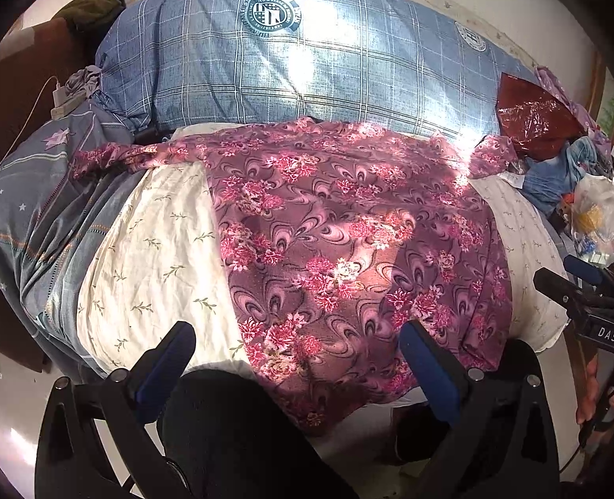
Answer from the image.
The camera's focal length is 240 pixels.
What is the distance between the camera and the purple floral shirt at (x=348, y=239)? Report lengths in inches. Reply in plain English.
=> Estimated at 10.3 inches.
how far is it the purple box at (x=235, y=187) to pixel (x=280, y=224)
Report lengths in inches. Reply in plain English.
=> I can't spot any purple box.
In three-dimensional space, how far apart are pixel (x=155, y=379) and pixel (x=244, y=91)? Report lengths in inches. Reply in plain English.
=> Somewhere around 22.7 inches.
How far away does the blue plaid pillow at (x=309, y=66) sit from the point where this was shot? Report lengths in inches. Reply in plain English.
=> Looks like 17.2 inches.
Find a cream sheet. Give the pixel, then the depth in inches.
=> (x=151, y=261), 9.1 inches
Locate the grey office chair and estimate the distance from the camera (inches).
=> There isn't a grey office chair in this view.
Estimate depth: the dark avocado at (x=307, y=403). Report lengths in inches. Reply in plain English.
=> There isn't a dark avocado in this view.
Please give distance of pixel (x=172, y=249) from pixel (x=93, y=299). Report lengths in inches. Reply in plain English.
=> I'd say 4.9 inches.
